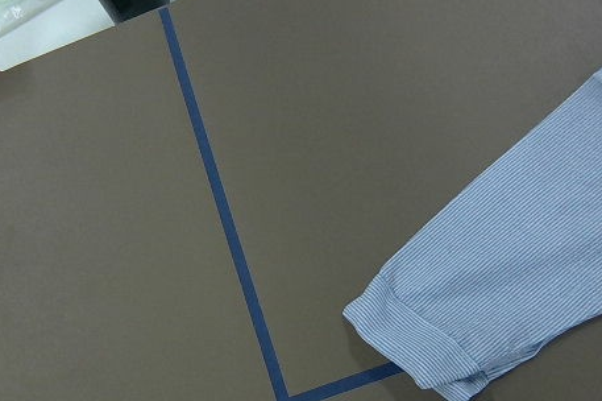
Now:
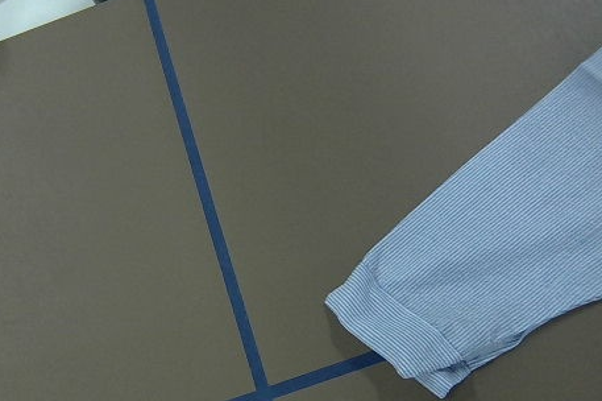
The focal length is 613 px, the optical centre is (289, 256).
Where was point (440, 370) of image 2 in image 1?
[459, 380]
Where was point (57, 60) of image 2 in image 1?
[78, 80]
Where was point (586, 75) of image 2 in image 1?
[599, 85]
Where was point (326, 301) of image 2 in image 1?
[343, 313]
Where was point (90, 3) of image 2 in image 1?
[110, 23]
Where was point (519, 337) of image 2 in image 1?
[537, 346]
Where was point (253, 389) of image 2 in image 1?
[274, 400]
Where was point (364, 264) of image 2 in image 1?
[381, 276]
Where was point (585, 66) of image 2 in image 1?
[598, 76]
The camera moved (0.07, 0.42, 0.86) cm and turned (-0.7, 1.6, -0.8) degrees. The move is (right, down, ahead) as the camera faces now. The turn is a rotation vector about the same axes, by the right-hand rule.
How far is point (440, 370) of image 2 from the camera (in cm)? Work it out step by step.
Same point in image 1: (459, 380)
Lens distortion: small
With the camera's turn undone = (459, 380) rotated by (0.7, -1.6, 0.8) degrees = (439, 374)
Parallax in y = 374 - 370 = 4 px, too small to triangulate
Depth by eye ≈ 43.7 cm
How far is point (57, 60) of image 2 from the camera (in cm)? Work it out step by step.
Same point in image 1: (78, 80)
Lens distortion: small
With the camera's turn undone = (78, 80) rotated by (0.7, -1.6, 0.8) degrees = (60, 67)
Parallax in y = 67 - 60 = 7 px, too small to triangulate
Depth by eye ≈ 57.0 cm
